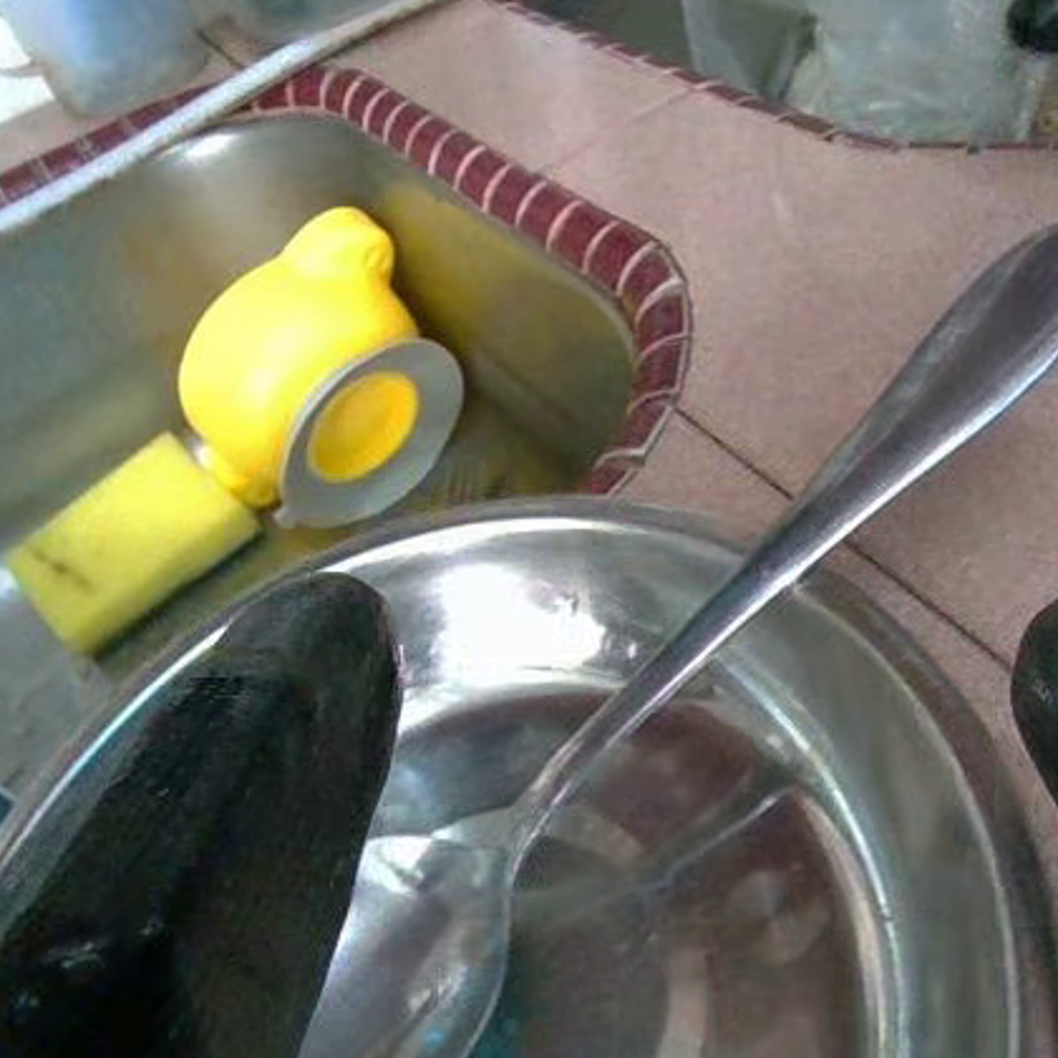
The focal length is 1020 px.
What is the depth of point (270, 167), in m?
0.413
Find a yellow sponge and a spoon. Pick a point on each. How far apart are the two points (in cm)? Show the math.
Yellow sponge: pixel (159, 520), depth: about 42.8 cm
Spoon: pixel (421, 953), depth: about 15.0 cm
Gap in the image plane: about 18.6 cm
Depth gap = 42.8 - 15.0 = 27.8 cm
Total distance = sqrt(gap in the image plane^2 + depth gap^2) = sqrt(18.6^2 + 27.8^2) = 33.4 cm
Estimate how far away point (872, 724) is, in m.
0.144
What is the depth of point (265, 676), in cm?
8.0
